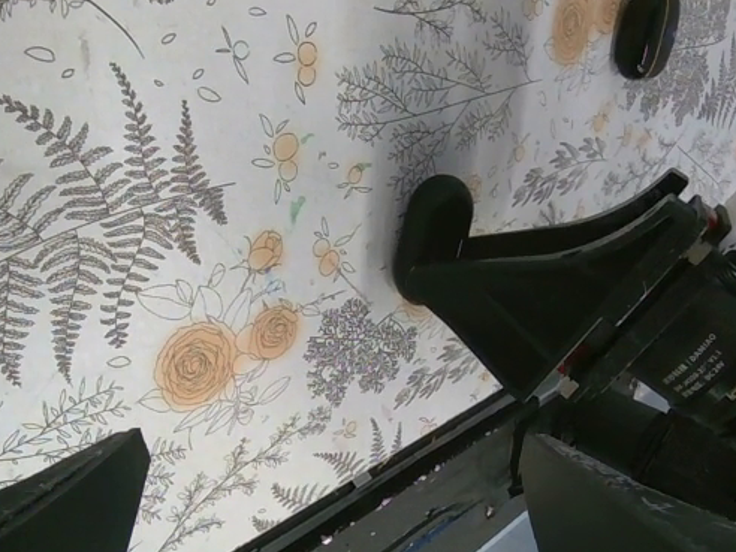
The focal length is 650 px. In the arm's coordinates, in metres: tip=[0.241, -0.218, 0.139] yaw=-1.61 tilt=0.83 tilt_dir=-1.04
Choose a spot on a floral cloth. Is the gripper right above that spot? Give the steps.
Floral cloth: pixel (53, 196)
Spot straight below the gripper: (93, 298)
Offset right in the picture ~ -0.007 m
Offset up in the picture ~ 0.038 m
Picture right, in the arm's axes = (cos(yaw), sin(yaw)) = (cos(-1.61), sin(-1.61)) = (-0.039, -0.999)
Picture up, in the arm's axes = (-sin(yaw), cos(yaw)) = (0.999, -0.039)
Move = offset right * picture right + offset up * picture up = -0.007 * (-0.039, -0.999) + 0.038 * (0.999, -0.039) = (0.038, 0.006) m
New position = tip + move = (0.241, -0.218) + (0.038, 0.006) = (0.279, -0.212) m
Length of the move = sqrt(0.038**2 + 0.006**2) = 0.038 m
Lined up (within 0.02 m)? 0.038 >= 0.02, so no
